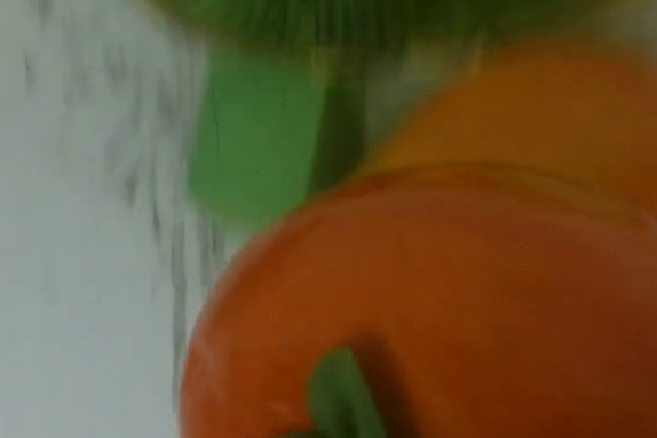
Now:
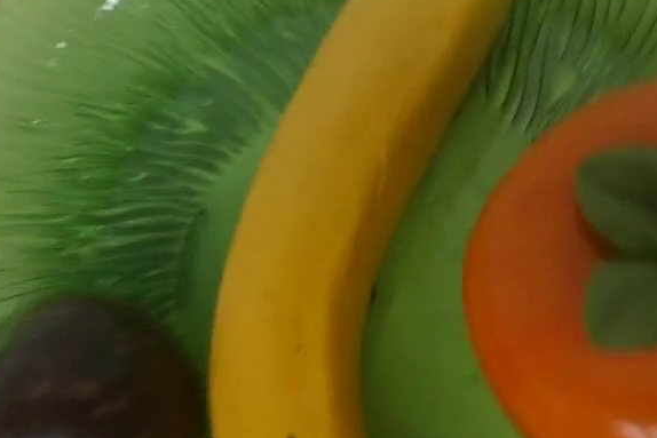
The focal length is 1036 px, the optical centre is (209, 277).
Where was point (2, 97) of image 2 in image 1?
out of view
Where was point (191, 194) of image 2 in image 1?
out of view
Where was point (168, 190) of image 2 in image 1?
out of view
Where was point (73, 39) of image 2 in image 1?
out of view
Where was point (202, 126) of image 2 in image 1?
out of view
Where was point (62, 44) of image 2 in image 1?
out of view
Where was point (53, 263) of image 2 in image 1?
out of view
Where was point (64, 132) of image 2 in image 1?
out of view
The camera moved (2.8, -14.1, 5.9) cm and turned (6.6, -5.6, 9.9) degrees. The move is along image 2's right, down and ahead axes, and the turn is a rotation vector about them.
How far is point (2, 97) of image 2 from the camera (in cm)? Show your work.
Match in image 1: out of view, so can't triangulate
Depth ~ 29.8 cm
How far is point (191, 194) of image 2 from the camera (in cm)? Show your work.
Match in image 1: out of view, so can't triangulate
Depth ~ 30.0 cm
